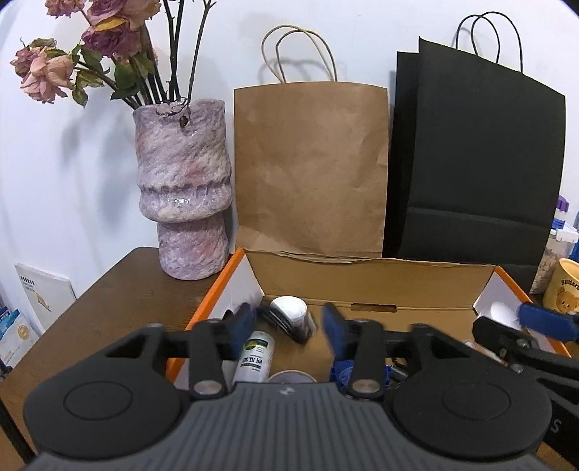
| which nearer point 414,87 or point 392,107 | point 414,87 |
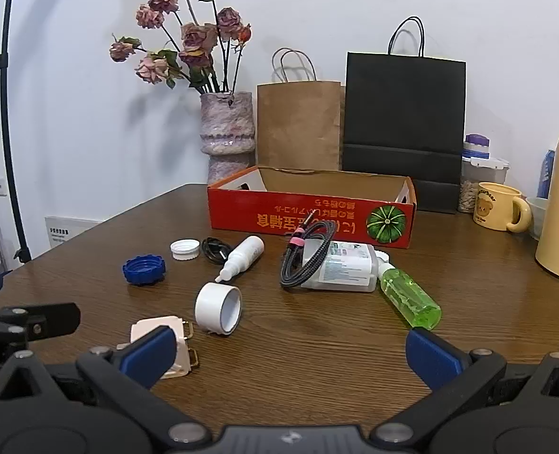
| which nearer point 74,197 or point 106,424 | point 106,424 |
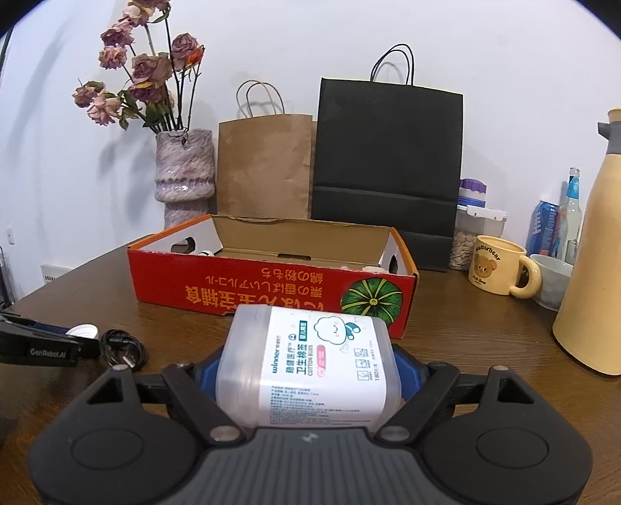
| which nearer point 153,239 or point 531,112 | point 153,239 |
